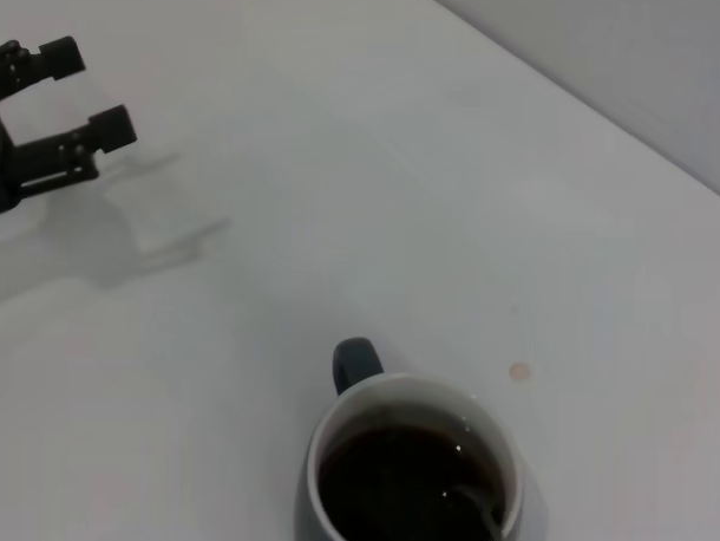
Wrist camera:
> Which of the surface at (x=434, y=21) and the cup located at (x=345, y=480) is at the front, depth-wise?
cup located at (x=345, y=480)
> Nearer to camera: the surface at (x=17, y=488), or the surface at (x=588, y=308)?
surface at (x=17, y=488)
> Which would the camera see as farther away: the surface at (x=446, y=221) or the surface at (x=693, y=423)?
surface at (x=446, y=221)
